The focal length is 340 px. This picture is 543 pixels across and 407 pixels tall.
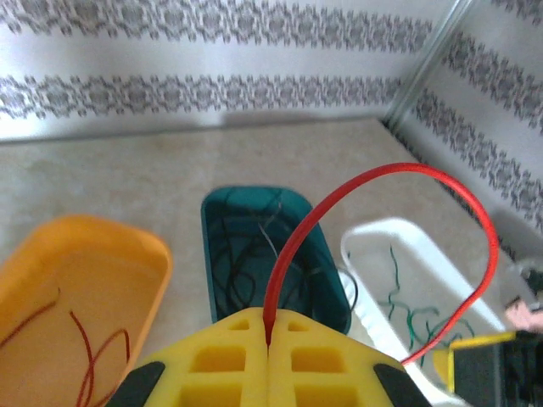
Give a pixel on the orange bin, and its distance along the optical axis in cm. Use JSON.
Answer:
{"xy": [103, 255], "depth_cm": 42.5}

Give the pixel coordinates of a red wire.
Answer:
(407,166)

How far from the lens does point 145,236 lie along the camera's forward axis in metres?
0.400

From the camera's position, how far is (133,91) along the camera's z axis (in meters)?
0.564

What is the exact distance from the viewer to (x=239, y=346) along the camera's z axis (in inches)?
2.80

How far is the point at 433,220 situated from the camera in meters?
0.640

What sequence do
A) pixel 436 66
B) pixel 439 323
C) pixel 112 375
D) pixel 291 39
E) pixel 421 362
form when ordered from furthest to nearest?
1. pixel 436 66
2. pixel 291 39
3. pixel 439 323
4. pixel 421 362
5. pixel 112 375

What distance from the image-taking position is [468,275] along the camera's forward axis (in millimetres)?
565

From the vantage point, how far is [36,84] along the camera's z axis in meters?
0.495

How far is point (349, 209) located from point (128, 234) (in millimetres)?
381

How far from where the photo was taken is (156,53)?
1.753 ft

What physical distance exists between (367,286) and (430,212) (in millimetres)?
254

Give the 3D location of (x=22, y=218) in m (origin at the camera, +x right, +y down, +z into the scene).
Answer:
(-0.330, 0.016, 0.447)

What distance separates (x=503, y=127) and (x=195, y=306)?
67.5 cm

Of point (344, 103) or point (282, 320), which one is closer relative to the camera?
point (282, 320)

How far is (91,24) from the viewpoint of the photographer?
46.8cm

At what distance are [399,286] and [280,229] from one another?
0.666 feet

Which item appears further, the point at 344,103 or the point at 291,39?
the point at 344,103

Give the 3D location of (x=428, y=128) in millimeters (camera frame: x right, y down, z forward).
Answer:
(396, -190, 810)
